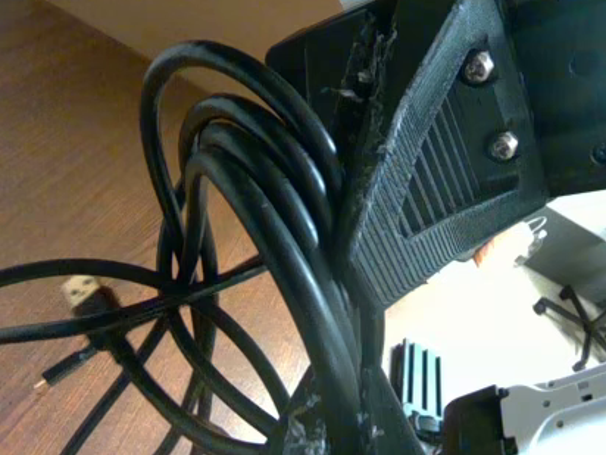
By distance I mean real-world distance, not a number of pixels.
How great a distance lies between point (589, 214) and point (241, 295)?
89.94 inches

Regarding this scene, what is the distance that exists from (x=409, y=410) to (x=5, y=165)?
0.516m

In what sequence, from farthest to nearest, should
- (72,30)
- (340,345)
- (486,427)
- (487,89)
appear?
(72,30)
(486,427)
(487,89)
(340,345)

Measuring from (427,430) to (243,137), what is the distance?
490 mm

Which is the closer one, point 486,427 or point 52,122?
point 486,427

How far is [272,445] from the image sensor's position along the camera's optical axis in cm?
6.6

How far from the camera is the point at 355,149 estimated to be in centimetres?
8.8

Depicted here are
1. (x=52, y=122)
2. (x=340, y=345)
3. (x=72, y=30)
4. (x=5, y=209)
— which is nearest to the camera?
(x=340, y=345)

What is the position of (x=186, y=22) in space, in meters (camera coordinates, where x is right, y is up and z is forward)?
(-0.189, 0.334, 0.797)

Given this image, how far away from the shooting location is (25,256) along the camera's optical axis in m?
0.486

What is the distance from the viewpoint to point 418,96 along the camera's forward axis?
0.090 meters

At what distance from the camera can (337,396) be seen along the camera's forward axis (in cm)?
7.6

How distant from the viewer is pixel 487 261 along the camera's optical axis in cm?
243.2

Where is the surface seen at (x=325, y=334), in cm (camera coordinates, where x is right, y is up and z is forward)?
(0.4, -1.7, 7.8)

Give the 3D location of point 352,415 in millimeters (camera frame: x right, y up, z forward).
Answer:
(8, -30, 75)

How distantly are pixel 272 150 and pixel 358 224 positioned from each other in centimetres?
2.1

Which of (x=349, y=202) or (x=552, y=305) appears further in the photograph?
(x=552, y=305)

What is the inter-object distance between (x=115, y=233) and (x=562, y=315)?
2.510 m

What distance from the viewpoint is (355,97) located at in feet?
0.318

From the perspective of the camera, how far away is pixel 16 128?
1.964ft

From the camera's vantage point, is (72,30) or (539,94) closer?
(539,94)

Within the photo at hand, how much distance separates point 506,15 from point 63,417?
0.426 metres

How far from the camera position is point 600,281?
2454 millimetres
